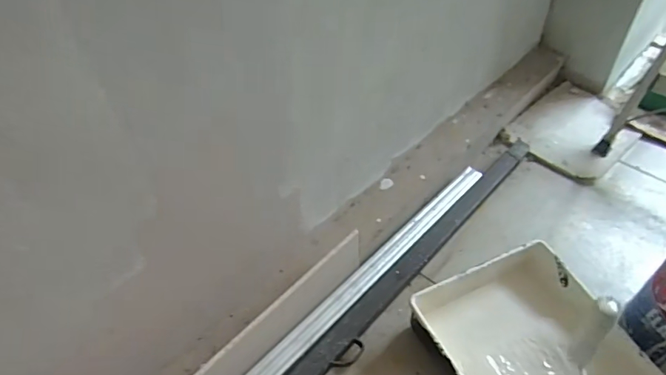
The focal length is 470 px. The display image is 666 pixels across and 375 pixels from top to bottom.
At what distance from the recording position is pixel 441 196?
3.129 ft

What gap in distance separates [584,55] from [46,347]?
134.7 centimetres

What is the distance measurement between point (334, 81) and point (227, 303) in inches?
14.28

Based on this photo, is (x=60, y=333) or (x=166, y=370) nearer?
(x=60, y=333)

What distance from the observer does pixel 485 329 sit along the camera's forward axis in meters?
0.743

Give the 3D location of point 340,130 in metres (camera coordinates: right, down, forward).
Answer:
(0.013, -0.087, 0.752)

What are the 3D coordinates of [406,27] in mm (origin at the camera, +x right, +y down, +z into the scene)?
(119, -253, 782)

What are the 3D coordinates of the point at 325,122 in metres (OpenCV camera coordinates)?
(-0.010, -0.093, 0.709)

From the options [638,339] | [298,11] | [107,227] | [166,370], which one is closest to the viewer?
[107,227]

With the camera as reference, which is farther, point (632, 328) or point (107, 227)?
point (632, 328)

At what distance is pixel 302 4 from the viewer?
0.574m

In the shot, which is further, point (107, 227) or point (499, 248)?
point (499, 248)

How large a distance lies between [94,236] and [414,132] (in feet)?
2.139

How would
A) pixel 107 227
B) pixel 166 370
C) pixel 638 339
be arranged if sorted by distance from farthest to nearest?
1. pixel 638 339
2. pixel 166 370
3. pixel 107 227

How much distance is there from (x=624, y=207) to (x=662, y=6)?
30.40 inches

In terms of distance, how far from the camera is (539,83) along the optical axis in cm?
122.5

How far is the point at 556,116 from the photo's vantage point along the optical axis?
47.41 inches

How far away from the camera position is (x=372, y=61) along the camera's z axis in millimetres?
748

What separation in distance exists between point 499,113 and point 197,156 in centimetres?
83.8

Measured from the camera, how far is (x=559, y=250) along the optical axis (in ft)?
2.964

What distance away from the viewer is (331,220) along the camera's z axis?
849 millimetres

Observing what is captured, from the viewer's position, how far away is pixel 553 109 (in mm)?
1235

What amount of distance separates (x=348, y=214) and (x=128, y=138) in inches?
19.22
